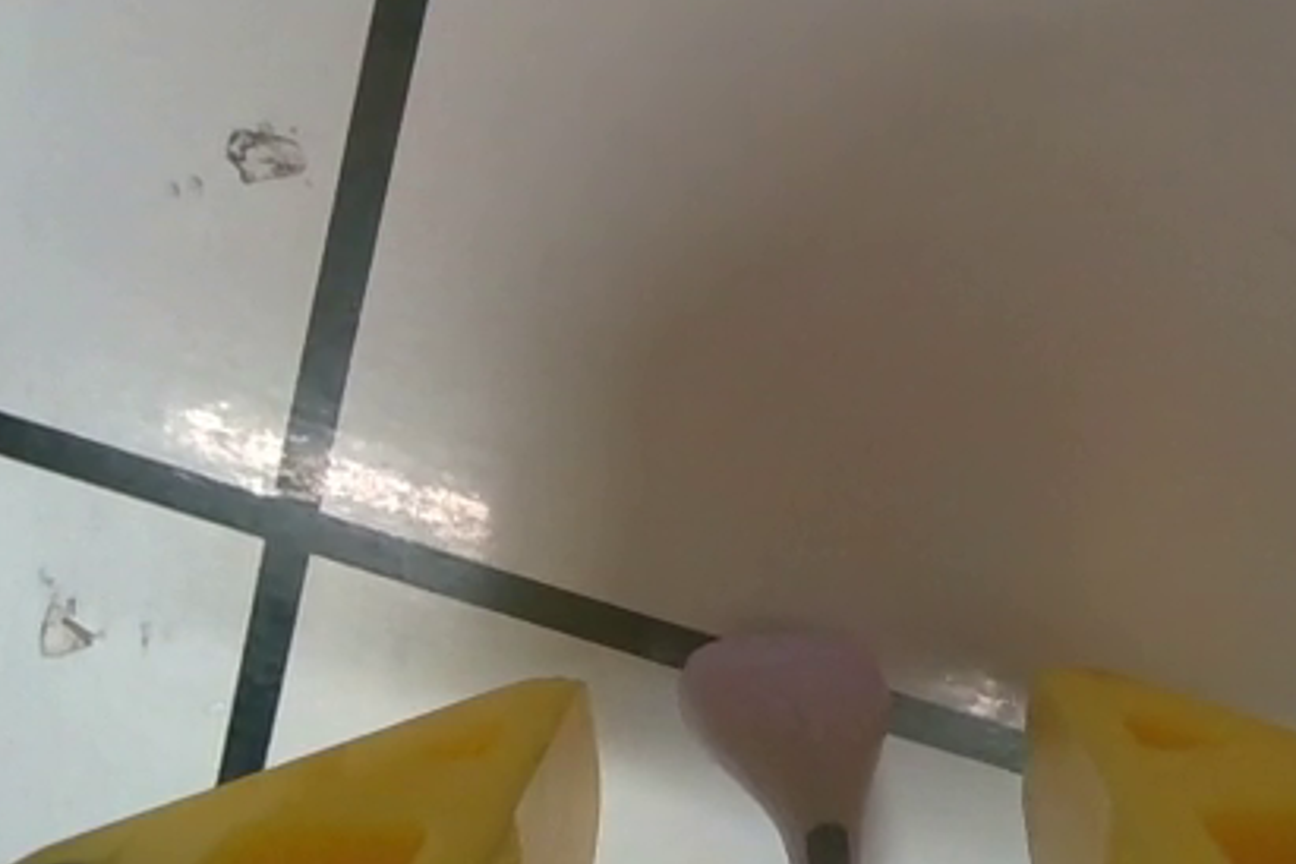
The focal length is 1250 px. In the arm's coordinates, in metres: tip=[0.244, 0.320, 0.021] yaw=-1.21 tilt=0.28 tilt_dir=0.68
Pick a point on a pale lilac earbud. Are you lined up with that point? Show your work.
Pale lilac earbud: pixel (786, 707)
Spot straight below the gripper: (811, 715)
Gap right in the image ≈ -0.002 m
Gap up in the image ≈ 0.000 m
Image right, in the arm's axes = (cos(yaw), sin(yaw)) = (cos(-1.21), sin(-1.21)) = (0.353, -0.936)
Image up, in the arm's axes = (-sin(yaw), cos(yaw)) = (0.936, 0.353)
Move = gap right × image right + gap up × image up = -0.002 × (0.353, -0.936) + 0.000 × (0.936, 0.353) = (-0.001, 0.002) m
New position = tip + move = (0.244, 0.320) + (-0.001, 0.002) = (0.243, 0.322) m
Length of the move = √((-0.001)² + 0.002²) = 0.002 m
Lined up (within 0.02 m)? 0.002 < 0.02, so yes
